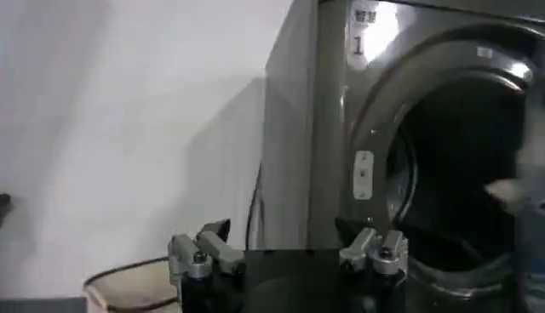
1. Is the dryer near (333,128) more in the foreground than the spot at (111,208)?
yes
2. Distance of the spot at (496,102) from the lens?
0.541 m
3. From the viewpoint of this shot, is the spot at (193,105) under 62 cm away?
no
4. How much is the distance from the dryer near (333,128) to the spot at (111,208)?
0.993 m
